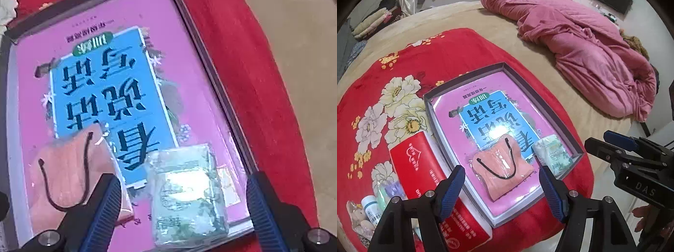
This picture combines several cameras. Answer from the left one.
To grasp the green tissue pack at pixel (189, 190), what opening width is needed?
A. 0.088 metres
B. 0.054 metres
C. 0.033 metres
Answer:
B
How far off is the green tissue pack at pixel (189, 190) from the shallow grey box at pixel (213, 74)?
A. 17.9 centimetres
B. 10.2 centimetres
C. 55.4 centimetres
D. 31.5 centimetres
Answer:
B
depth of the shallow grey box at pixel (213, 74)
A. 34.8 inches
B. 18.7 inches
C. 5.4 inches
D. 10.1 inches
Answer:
D
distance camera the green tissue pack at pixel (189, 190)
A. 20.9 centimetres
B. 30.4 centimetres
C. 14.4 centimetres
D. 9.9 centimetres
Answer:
A
